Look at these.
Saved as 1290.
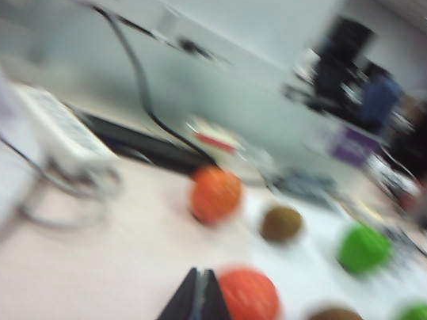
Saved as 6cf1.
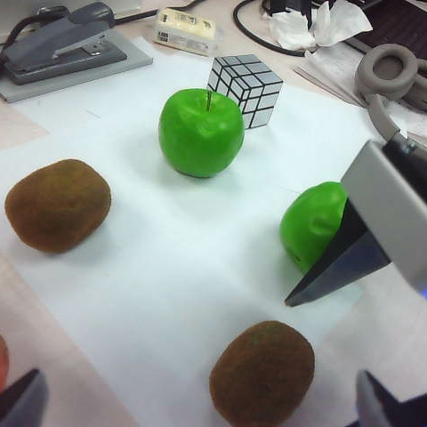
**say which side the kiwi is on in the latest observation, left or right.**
left

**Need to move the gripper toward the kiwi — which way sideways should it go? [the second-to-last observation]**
right

